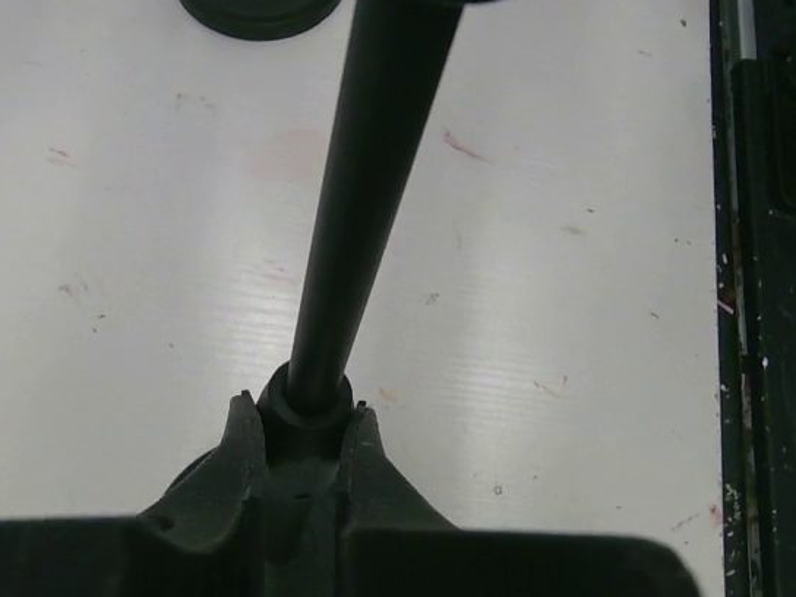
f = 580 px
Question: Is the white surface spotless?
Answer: No, it has scattered marks and specks on it.

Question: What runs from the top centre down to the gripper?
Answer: It is a long, dark rod or tube.

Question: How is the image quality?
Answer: Slightly soft and grainy

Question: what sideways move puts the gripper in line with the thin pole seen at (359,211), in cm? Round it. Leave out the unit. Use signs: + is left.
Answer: -1

